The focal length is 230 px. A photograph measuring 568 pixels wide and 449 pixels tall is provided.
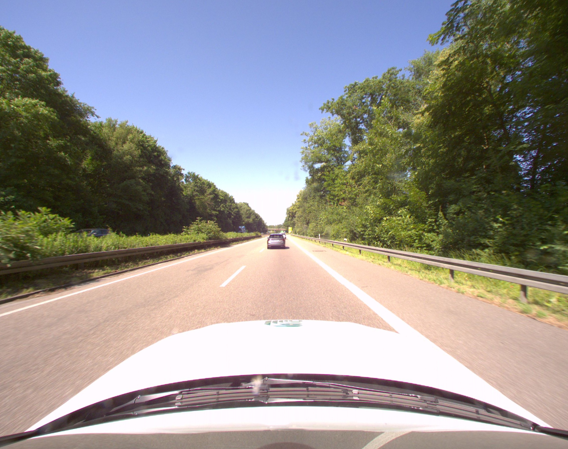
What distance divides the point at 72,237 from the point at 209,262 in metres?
5.56

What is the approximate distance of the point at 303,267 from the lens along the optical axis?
33.0ft

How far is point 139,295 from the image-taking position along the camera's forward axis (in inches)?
225

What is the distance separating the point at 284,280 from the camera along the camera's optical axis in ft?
24.7

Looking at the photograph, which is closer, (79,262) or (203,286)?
(203,286)

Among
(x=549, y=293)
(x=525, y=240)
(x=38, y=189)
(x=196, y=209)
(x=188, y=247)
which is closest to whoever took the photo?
(x=549, y=293)

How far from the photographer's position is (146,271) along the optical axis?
371 inches

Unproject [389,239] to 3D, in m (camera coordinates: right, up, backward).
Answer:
(6.61, -0.95, -14.67)

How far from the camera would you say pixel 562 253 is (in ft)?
18.6

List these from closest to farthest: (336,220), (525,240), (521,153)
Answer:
(525,240)
(521,153)
(336,220)

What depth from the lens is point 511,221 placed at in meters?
7.76

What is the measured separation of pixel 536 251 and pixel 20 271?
14.6 meters

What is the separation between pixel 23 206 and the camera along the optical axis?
20188 mm

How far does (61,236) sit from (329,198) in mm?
39607

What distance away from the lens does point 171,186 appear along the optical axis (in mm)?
50296

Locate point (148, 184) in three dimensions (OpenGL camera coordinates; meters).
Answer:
(-24.07, 7.01, -41.19)

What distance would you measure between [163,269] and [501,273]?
1100cm

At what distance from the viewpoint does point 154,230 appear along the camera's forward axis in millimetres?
43642

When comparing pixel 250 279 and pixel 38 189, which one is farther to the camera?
pixel 38 189

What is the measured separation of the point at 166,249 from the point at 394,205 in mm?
14441

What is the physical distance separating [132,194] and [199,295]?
3385 centimetres

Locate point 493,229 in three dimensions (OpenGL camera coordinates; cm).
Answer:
(745, -17, -843)

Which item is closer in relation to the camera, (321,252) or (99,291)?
(99,291)
